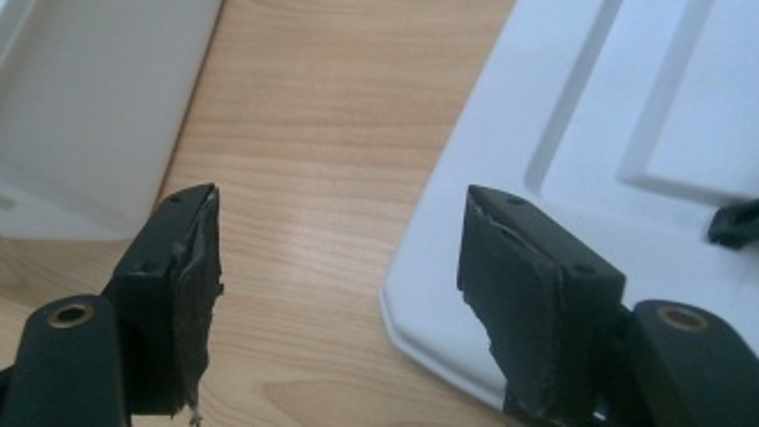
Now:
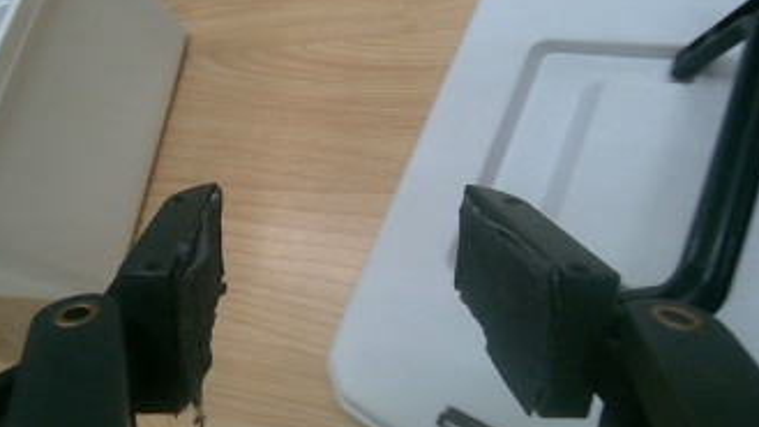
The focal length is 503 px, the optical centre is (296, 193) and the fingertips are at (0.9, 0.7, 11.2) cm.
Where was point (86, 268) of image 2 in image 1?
[119, 203]
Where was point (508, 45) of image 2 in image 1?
out of view
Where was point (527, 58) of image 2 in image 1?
out of view
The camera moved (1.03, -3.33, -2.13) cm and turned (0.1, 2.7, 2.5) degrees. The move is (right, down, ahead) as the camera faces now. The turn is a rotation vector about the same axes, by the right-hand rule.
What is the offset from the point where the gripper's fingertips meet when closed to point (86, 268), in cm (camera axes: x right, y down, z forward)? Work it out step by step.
Match in image 1: (119, 203)
Lens distortion: small
With the camera's turn undone = (119, 203) rotated by (-0.1, -2.7, -2.5) degrees = (93, 212)
Shift in y = 212 − 268 = -56 px
Pixels from centre = 212 − 193 = 19 px
Depth = (focal length × move down − pixels from centre × move ahead) ÷ shift = (503 × (-3.33) − 19 × (-2.13)) ÷ (-56) = (-1674.99 − (-40.47)) ÷ (-56) = -1634.52 ÷ (-56) = 29.2 cm
Right of the camera = (x − centre x) × depth ÷ focal length = (86 − 296) × 29.2 ÷ 503 = -12.2 cm
Down from the camera = (y − centre y) × depth ÷ focal length = (268 − 193) × 29.2 ÷ 503 = 4.4 cm
From the fingertips = (right, down, depth) − fingertips = (-12.2, 4.4, 29.2) − (0.9, 0.7, 11.2) = (-13.1, 3.7, 18.0) cm
Would the fingertips close on that exact spot? no
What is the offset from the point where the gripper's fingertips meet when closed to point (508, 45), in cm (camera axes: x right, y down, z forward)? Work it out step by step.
Match in image 1: out of view, so can't triangulate
Depth ≈ 22.1 cm
Right of the camera = (x − centre x) × depth ÷ focal length = (508 − 296) × 22.1 ÷ 503 = 9.3 cm
Down from the camera = (y − centre y) × depth ÷ focal length = (45 − 193) × 22.1 ÷ 503 = -6.5 cm
From the fingertips = (right, down, depth) − fingertips = (9.3, -6.5, 22.1) − (0.9, 0.7, 11.2) = (8.4, -7.2, 10.9) cm
Would the fingertips close on that exact spot? no
